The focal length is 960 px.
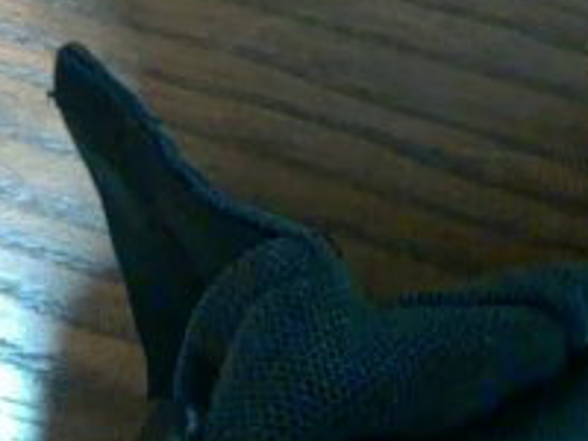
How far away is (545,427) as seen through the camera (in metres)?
0.196

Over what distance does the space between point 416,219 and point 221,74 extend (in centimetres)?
5.0

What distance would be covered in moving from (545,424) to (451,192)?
0.159 ft

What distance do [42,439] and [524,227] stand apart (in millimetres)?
109

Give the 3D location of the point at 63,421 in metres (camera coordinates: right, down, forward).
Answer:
(-0.048, 0.041, 0.198)

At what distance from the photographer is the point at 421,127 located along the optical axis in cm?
19.9

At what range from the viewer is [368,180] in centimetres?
19.9

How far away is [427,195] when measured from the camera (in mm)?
201

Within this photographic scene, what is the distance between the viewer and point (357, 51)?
0.195m

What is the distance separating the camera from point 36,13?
187 millimetres

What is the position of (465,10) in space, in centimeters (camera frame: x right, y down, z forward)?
(3.5, -4.4, 19.7)

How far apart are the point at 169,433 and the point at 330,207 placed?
11.7 centimetres

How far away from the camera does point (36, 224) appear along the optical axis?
0.192m

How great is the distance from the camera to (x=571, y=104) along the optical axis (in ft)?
0.662

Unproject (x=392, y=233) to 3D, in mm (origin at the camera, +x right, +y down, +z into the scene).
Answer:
(20, 2, 201)

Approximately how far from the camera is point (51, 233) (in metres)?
0.193
